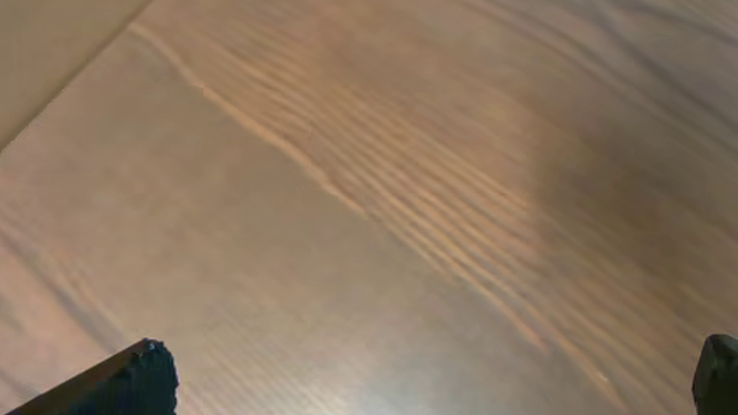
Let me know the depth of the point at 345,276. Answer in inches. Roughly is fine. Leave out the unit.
16
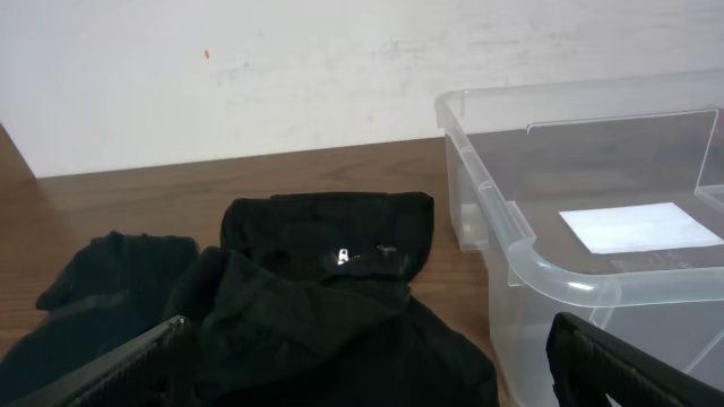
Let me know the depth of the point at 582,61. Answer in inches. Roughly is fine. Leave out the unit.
22
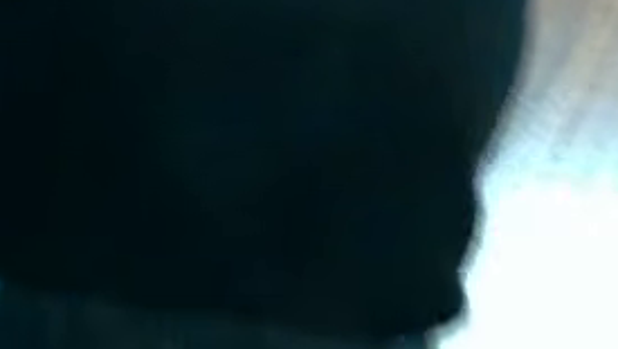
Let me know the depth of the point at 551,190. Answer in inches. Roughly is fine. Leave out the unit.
5
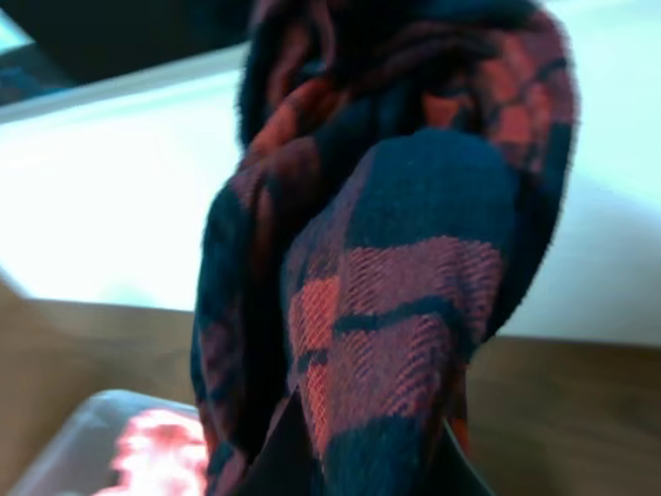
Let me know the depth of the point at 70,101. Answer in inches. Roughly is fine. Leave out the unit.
24
